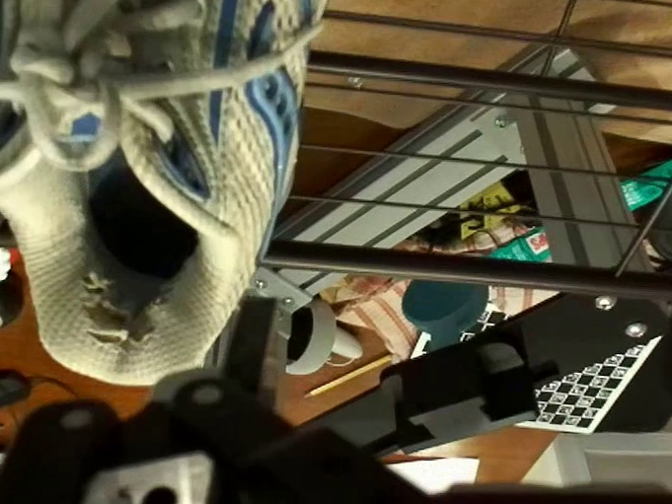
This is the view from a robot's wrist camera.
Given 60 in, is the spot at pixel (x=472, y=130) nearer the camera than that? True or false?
True.

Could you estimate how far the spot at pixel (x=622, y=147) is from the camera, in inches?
About 27 in.

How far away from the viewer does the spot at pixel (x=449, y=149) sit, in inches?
About 26 in.

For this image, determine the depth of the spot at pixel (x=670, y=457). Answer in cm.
About 260 cm.

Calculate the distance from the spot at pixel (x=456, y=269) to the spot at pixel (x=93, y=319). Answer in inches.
About 7 in.

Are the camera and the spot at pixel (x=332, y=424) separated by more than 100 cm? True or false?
False.

